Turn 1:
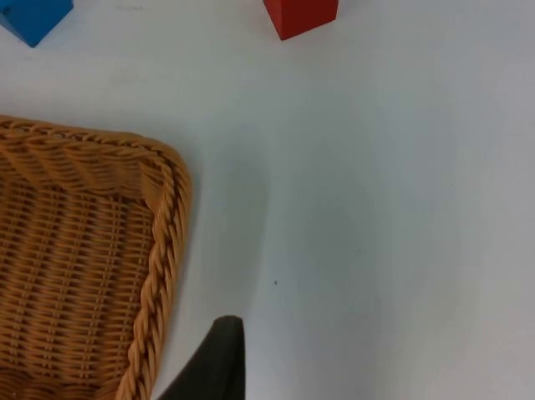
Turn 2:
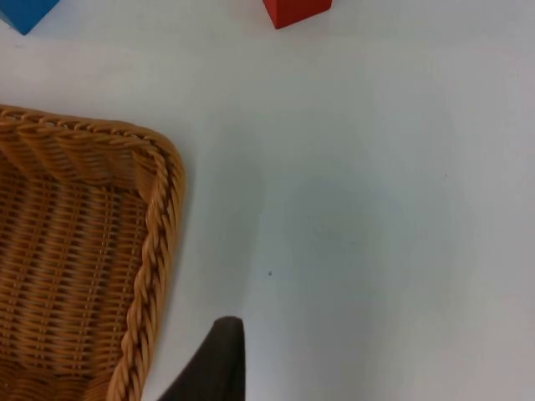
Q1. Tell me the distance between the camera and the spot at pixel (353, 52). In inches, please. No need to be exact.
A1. about 16 in

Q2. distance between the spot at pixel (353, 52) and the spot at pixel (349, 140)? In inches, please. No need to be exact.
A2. about 3 in

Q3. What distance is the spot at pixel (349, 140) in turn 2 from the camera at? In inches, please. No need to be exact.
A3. about 15 in

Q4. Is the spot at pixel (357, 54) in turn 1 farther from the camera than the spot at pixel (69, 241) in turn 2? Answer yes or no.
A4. yes

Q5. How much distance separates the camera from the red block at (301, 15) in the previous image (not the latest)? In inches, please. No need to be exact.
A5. about 15 in

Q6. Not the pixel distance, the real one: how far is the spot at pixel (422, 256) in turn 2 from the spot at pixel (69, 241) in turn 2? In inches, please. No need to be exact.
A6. about 10 in

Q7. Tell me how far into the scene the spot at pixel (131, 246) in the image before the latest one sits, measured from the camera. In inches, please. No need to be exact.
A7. about 14 in

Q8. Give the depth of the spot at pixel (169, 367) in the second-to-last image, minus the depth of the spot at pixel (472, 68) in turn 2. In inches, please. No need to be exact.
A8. -2 in

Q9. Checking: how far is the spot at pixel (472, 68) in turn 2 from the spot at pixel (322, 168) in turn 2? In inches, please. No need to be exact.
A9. about 6 in

